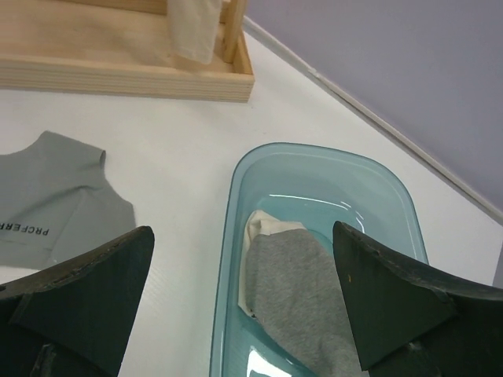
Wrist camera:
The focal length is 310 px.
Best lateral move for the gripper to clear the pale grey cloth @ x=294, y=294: left.
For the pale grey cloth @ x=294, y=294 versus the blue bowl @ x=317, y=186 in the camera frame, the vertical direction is down.
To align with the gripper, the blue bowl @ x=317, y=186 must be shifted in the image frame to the left.
